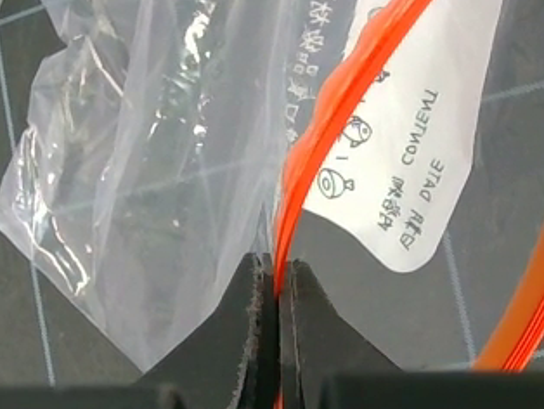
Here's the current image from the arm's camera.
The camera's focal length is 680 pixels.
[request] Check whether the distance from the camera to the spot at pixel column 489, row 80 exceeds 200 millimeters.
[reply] yes
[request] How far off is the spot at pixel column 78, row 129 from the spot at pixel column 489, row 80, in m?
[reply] roughly 0.20 meters
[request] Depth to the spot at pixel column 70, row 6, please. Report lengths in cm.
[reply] roughly 35 centimeters
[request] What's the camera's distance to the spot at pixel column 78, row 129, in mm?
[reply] roughly 345 millimeters
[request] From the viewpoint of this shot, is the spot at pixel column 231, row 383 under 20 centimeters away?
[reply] yes
